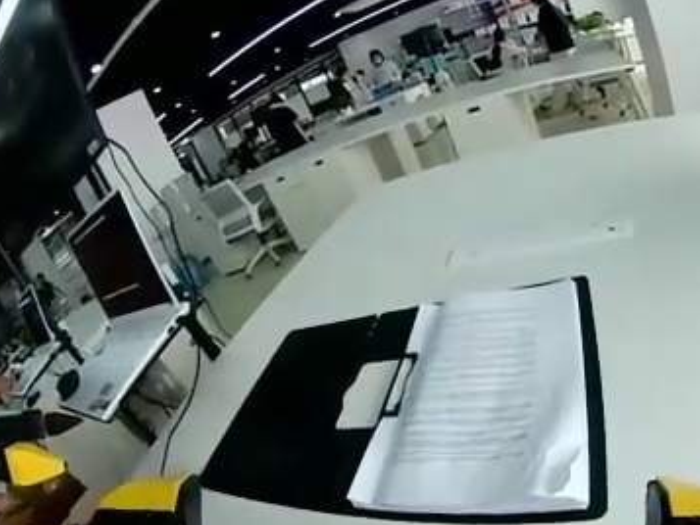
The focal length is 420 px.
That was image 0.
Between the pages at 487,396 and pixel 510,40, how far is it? 5.0 metres
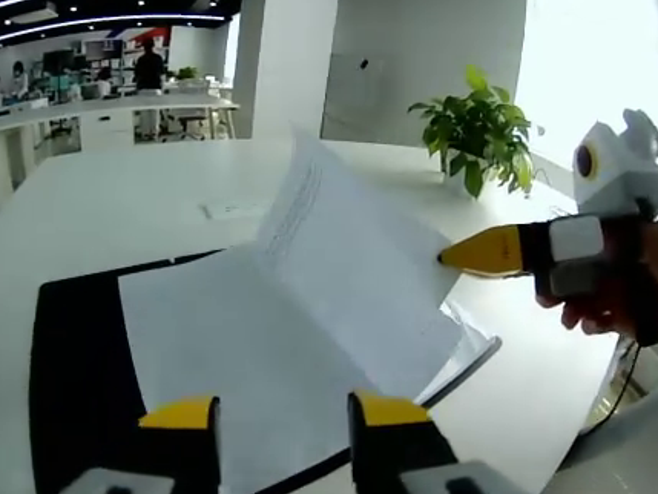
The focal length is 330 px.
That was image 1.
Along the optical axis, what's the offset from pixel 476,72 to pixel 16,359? -0.6 metres
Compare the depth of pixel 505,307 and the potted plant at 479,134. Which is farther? the potted plant at 479,134
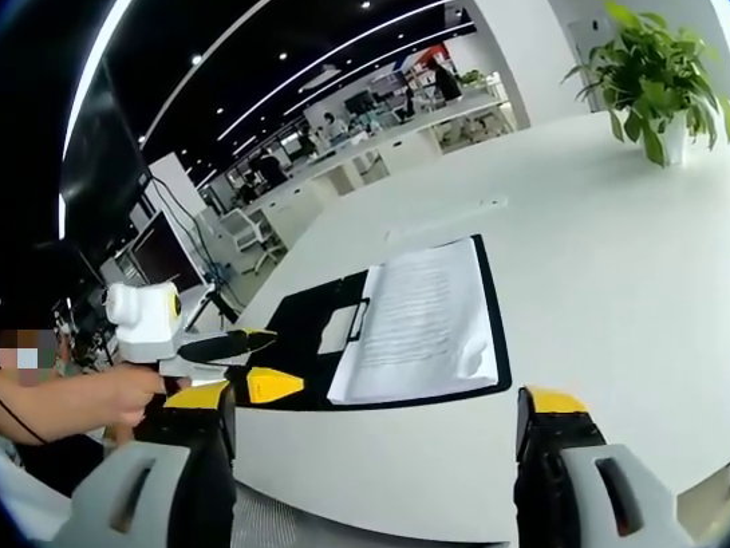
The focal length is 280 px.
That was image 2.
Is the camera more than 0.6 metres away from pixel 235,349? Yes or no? no
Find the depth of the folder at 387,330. 0.4 metres
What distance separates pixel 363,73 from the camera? 5.1 metres
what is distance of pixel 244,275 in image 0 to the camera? 3.8 metres
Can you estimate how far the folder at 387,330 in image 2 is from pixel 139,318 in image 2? 0.3 metres
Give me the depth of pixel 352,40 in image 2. 3.9 metres
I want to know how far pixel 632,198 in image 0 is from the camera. 0.6 metres
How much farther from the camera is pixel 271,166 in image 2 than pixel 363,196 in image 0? 3.4 metres
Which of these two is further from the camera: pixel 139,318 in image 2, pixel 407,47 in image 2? pixel 407,47 in image 2
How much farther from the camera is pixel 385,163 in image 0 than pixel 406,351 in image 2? 3.1 metres
